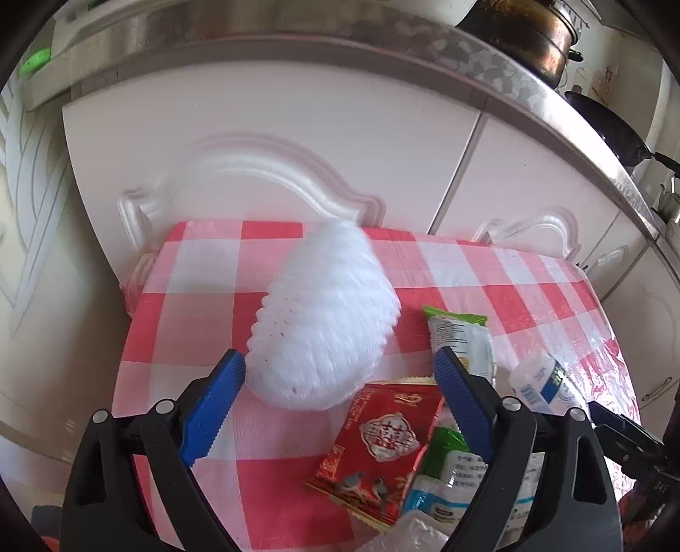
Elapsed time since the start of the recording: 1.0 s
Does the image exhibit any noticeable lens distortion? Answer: Yes, strong wide-angle curvature.
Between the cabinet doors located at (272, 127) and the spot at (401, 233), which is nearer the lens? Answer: The cabinet doors located at (272, 127).
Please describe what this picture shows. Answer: A gripper with blue-padded fingers is positioned over a checked tablecloth holding an object in white foam netting and several packets, with white kitchen cabinets behind.
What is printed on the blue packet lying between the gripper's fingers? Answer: The packet there is red, not blue.
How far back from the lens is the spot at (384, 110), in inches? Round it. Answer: Maybe 7 inches.
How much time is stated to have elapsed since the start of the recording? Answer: The stated elapsed time is 1.0 s.
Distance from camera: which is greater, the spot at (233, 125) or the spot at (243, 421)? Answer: The spot at (233, 125) sits farther back.
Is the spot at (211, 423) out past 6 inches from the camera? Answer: No
